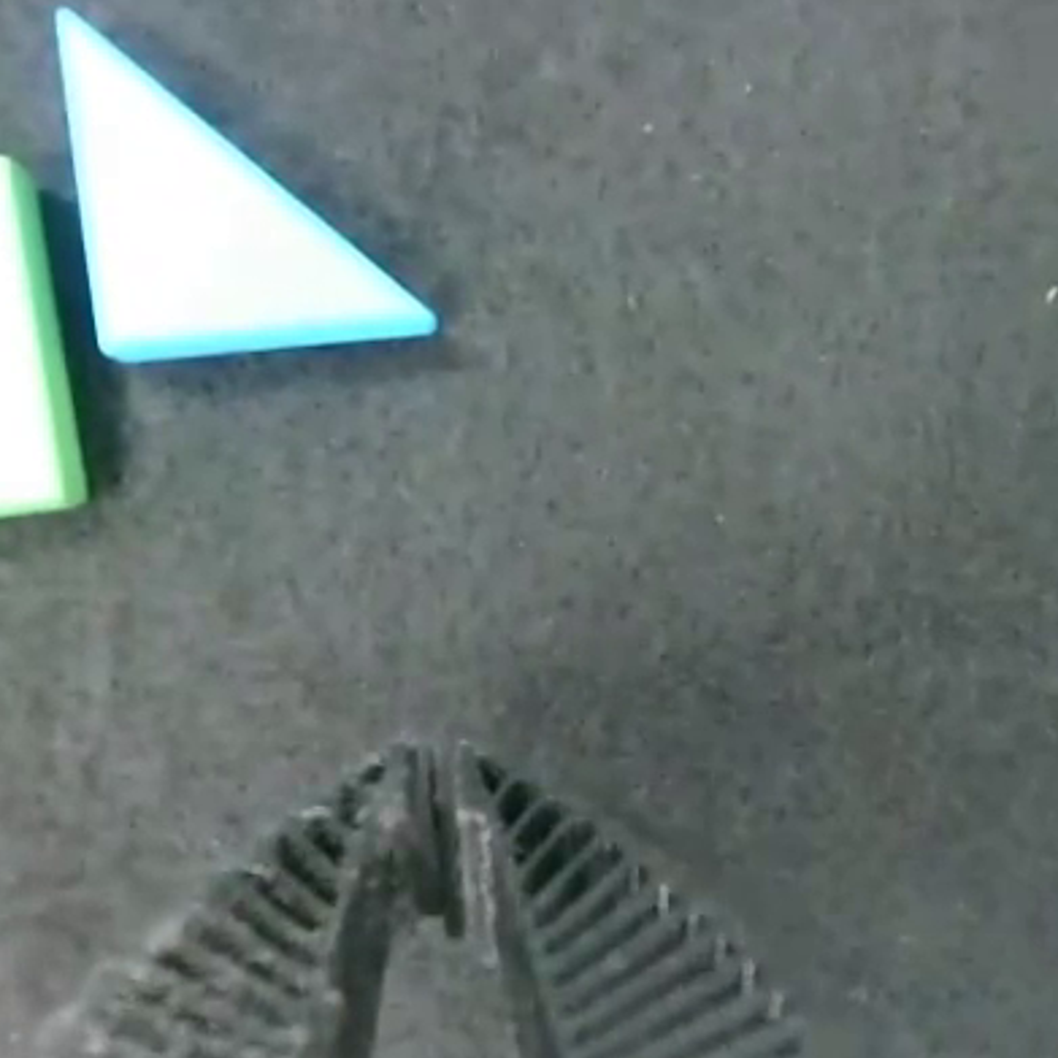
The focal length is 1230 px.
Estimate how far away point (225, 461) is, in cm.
13.7
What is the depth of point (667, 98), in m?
0.137
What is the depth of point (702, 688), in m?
0.141
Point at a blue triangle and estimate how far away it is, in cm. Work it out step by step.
Pixel: (207, 253)
Endpoints: (101, 345), (253, 162)
Apparent size = sqrt((253 - 101)^2 + (345 - 162)^2) = 238 px
Real size ≈ 2.5 cm
Distance = focal length * real size / apparent size = 1230 * 2.5 / 238 = 12.9 cm
